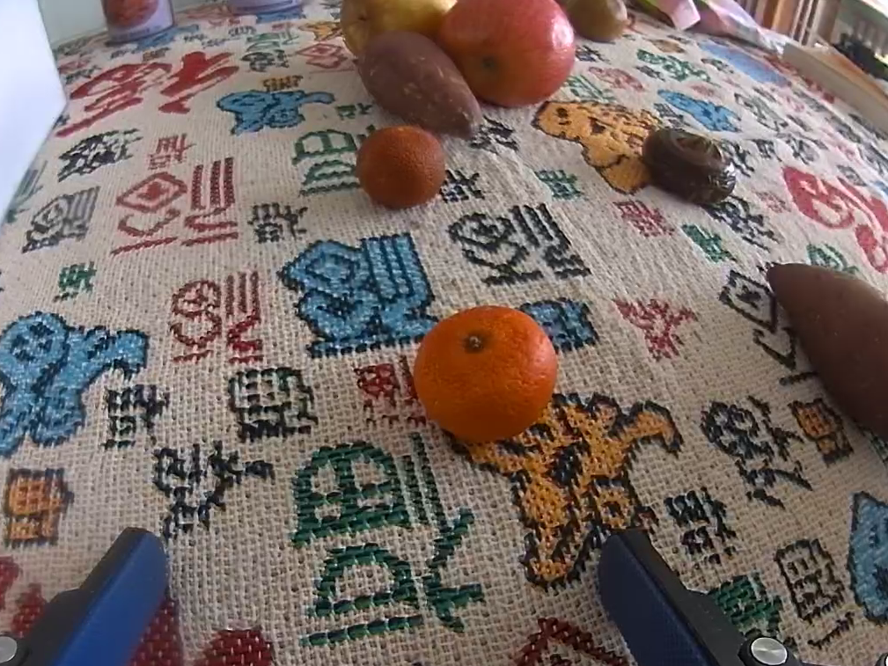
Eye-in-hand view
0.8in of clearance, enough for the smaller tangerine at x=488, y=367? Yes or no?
no

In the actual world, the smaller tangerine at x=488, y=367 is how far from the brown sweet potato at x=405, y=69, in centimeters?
roughly 16.3cm

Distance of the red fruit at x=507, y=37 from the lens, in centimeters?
roughly 20.4cm

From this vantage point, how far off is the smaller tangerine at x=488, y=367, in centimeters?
roughly 11.6cm

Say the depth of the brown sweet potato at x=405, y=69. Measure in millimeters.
roughly 208mm

